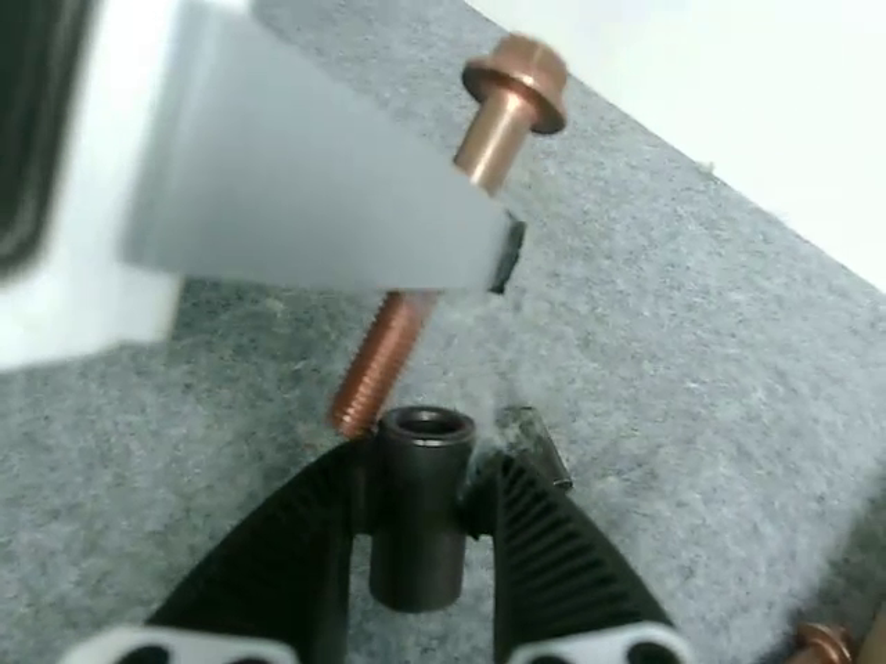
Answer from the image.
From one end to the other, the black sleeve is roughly four centimetres.
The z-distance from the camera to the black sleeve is eleven centimetres.
